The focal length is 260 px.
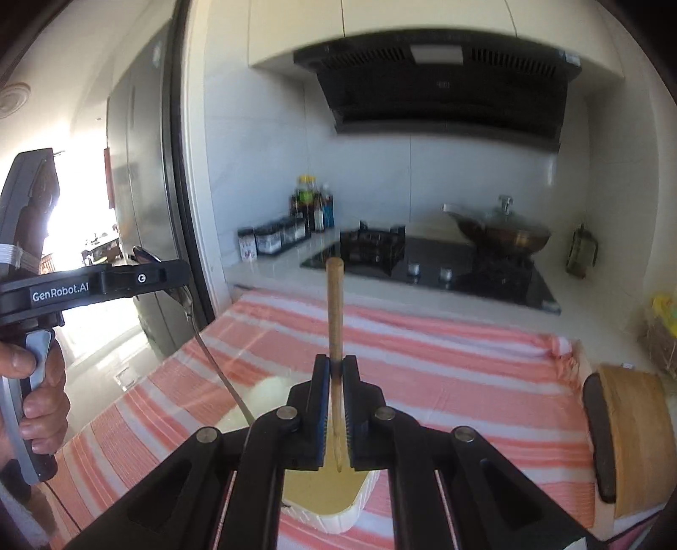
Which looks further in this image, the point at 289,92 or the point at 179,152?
the point at 289,92

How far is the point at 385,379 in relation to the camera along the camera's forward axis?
43.3 cm

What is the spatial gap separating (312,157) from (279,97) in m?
0.33

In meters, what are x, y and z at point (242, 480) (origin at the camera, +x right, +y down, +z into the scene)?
(-0.023, 0.046, 0.049)

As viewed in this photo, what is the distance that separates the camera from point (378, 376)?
0.44 meters

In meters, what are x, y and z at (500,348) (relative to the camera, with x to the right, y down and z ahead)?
(0.342, 0.116, 0.447)

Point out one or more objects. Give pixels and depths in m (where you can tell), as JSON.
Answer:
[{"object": "black hob", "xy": [431, 270], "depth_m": 0.697}, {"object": "wooden board", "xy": [634, 440]}, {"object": "lidded wok", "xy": [499, 233], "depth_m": 0.537}]

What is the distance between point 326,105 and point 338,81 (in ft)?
0.85

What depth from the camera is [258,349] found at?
0.52 m

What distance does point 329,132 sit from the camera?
989 millimetres

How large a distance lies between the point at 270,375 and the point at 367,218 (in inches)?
33.43

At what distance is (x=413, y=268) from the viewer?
65.8 centimetres

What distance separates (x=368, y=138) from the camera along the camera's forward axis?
937 mm

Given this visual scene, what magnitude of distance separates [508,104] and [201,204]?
1.02 metres

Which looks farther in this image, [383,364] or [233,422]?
[383,364]

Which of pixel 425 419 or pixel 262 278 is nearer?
pixel 425 419

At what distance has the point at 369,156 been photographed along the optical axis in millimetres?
973

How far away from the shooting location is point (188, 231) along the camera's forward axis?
0.70 metres
